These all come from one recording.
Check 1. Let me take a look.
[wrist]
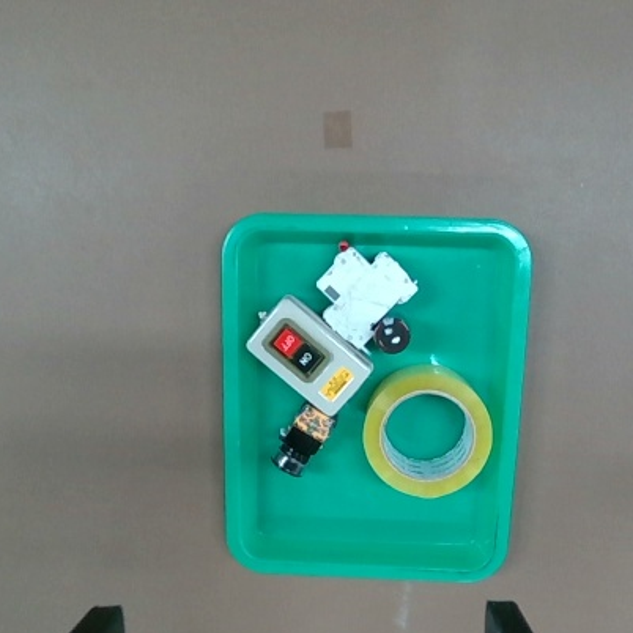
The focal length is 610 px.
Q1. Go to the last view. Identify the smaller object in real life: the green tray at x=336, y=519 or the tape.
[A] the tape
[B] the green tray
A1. [A] the tape

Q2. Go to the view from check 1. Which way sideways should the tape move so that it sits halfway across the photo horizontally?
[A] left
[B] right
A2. [A] left

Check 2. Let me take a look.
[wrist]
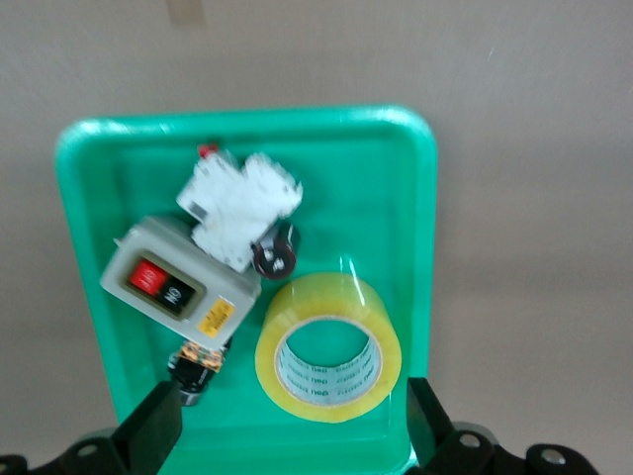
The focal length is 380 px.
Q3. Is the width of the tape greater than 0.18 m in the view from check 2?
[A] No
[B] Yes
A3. [A] No

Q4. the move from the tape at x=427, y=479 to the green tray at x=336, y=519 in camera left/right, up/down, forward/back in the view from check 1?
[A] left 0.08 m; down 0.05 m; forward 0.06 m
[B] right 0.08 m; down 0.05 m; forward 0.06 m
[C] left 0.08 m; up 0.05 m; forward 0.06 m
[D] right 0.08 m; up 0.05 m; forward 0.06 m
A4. [A] left 0.08 m; down 0.05 m; forward 0.06 m

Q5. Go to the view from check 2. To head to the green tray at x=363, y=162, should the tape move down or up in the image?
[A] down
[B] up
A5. [B] up

